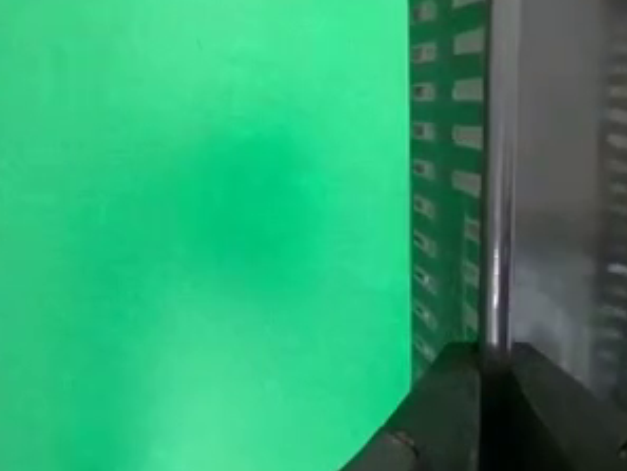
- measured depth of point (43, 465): 36.5 cm
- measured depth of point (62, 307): 36.0 cm
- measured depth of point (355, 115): 38.7 cm
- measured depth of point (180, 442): 38.1 cm
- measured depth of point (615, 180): 19.1 cm
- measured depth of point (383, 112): 39.2 cm
